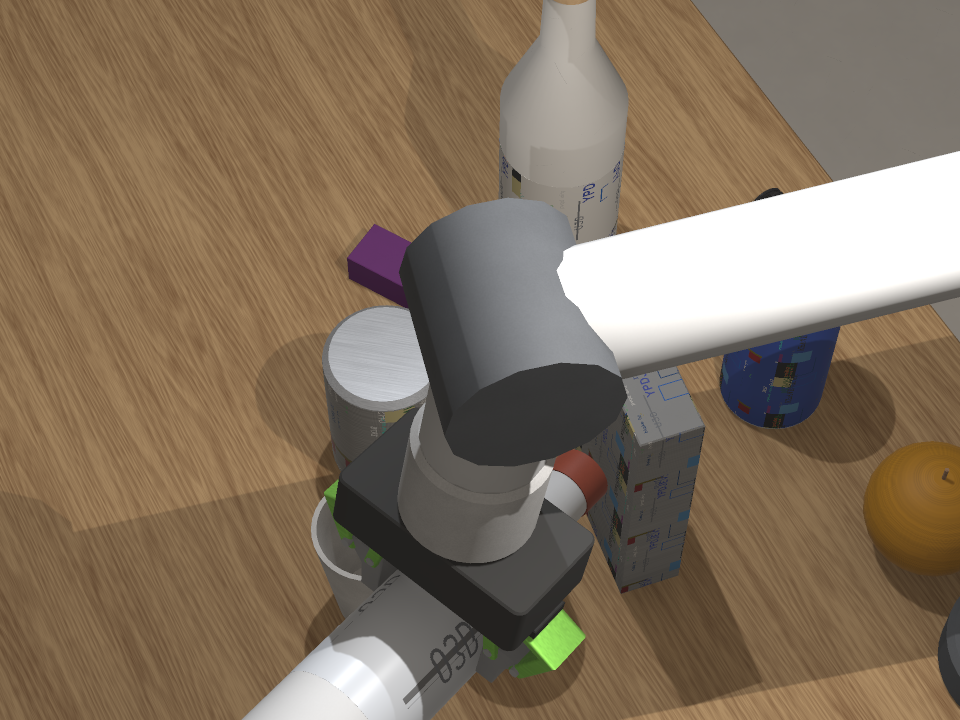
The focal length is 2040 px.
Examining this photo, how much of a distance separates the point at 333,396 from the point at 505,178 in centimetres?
17.2

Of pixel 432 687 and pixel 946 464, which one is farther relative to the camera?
pixel 946 464

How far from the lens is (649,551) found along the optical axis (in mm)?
1201

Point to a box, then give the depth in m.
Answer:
(647,479), 1.122 m

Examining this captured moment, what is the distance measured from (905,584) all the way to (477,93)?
466 mm

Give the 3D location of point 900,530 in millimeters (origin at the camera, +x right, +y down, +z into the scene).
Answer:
(247, 100, 1198)

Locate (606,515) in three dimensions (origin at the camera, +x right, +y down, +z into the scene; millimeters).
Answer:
(75, 92, 1213)

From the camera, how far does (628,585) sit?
1.23 metres

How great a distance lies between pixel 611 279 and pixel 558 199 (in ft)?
1.51

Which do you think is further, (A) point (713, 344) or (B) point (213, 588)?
(B) point (213, 588)

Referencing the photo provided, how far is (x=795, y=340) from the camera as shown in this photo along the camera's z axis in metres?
1.21

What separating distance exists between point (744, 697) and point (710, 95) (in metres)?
0.46

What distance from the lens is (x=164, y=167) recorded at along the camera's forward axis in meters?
1.41

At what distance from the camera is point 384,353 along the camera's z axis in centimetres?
120.1

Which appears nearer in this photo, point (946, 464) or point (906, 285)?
point (906, 285)

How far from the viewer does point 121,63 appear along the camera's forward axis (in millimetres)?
1464

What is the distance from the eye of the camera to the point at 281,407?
51.57 inches

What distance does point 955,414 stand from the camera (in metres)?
1.31
